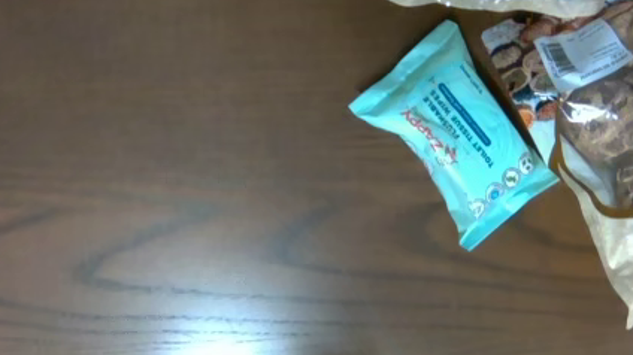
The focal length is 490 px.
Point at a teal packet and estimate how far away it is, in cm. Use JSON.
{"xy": [429, 103], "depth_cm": 30.0}
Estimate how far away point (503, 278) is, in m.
0.357
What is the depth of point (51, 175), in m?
0.333
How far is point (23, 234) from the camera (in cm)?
33.9
